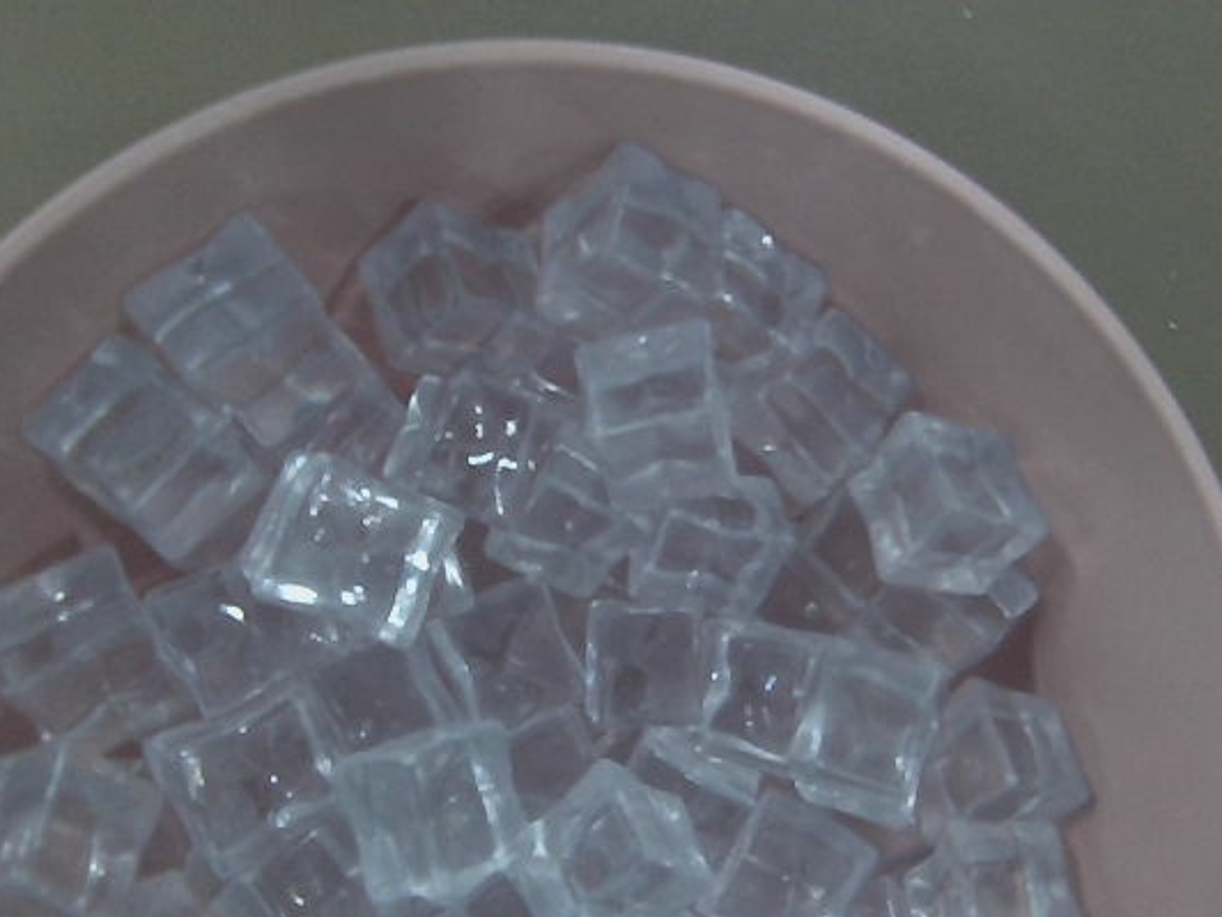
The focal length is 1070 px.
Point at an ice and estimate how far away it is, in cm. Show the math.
Location: (350, 550)
Endpoints: (260, 513), (435, 583)
Size in pixels = √((435 − 260)² + (583 − 513)²) = 188 px
True size ≈ 2.9 cm
Depth = focal length × true size ÷ size in pixels = 1070 × 2.9 ÷ 188 = 16.5 cm
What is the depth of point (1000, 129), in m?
0.266
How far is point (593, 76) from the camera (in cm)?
14.7
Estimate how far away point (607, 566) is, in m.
0.187
